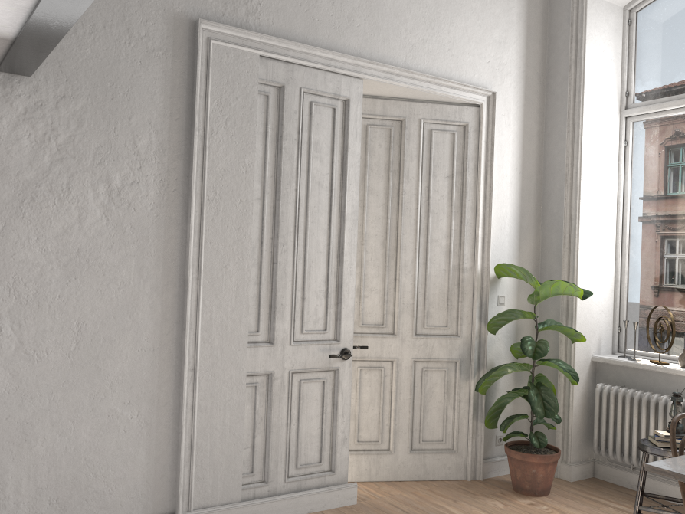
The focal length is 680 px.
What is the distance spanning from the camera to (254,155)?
407 centimetres

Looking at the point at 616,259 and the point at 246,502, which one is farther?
the point at 616,259

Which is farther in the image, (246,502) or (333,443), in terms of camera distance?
(333,443)

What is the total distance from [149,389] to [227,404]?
1.58 feet

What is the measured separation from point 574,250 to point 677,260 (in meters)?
0.74

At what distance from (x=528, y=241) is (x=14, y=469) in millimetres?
3918

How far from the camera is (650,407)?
15.6 feet

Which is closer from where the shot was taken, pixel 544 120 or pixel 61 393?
pixel 61 393

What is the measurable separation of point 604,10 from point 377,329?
3.07 metres

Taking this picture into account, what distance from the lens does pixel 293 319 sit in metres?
4.25

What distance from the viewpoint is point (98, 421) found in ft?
11.7

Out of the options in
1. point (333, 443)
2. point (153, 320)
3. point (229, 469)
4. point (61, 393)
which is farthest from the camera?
point (333, 443)

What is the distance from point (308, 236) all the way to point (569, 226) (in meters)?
2.19

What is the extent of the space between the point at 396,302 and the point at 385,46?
1.82 meters

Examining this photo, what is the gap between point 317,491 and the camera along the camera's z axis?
4318 mm

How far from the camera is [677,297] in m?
5.07

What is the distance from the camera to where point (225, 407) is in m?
3.98

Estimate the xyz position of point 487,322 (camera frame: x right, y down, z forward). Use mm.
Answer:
(1089, 489, 5112)

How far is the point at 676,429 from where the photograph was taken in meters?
4.29

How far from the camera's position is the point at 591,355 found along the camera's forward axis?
531 cm

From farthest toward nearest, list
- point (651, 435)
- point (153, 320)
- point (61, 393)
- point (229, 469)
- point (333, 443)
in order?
point (651, 435), point (333, 443), point (229, 469), point (153, 320), point (61, 393)

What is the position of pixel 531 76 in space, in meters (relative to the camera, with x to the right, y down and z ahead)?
(1.50, -1.43, 5.42)

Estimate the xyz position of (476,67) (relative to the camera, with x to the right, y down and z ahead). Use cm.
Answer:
(101, -142, 509)
